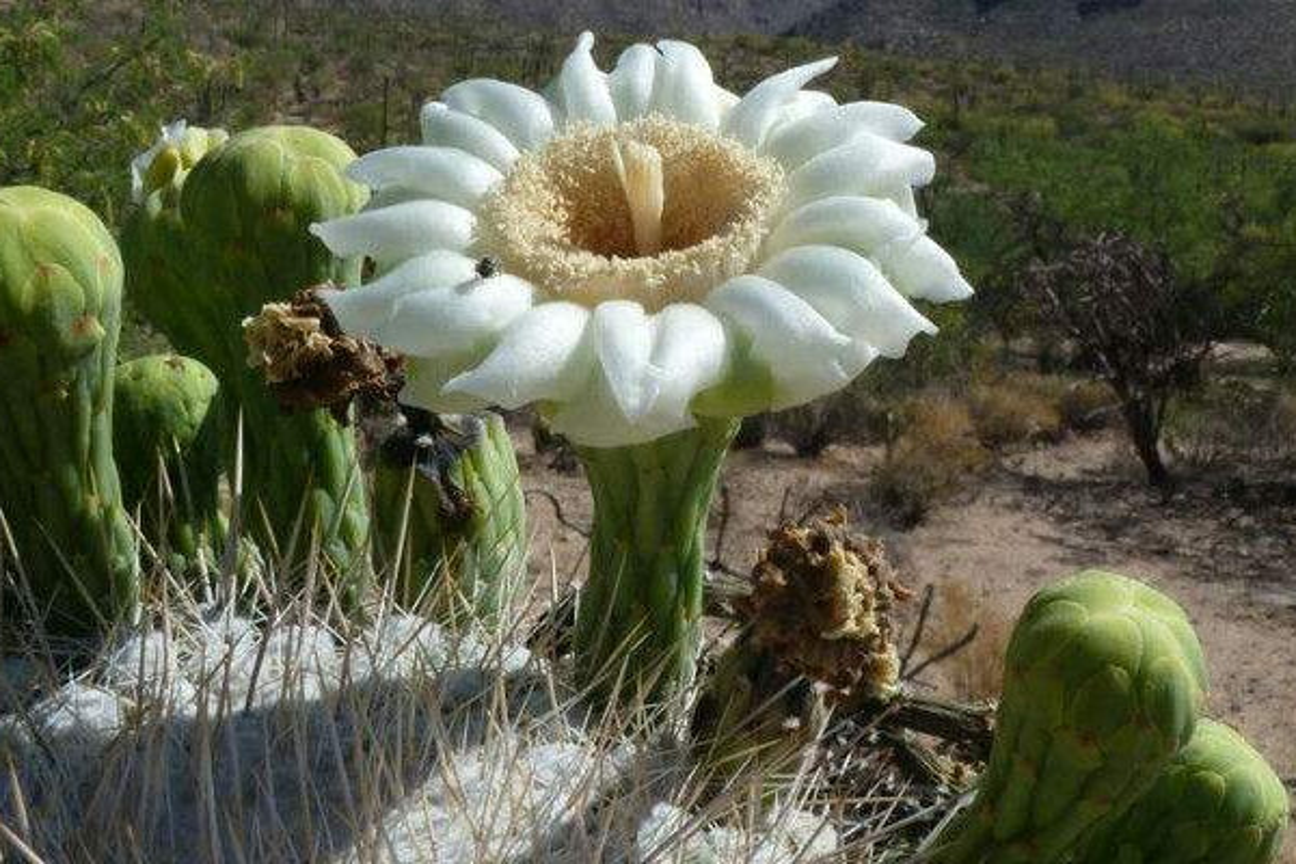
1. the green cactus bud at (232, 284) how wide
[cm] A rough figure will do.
4 centimeters.
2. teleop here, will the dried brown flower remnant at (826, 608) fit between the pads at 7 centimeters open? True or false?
True.
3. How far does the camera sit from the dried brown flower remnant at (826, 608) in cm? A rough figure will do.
34 centimeters.
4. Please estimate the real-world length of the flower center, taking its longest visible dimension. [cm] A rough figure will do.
5 centimeters.
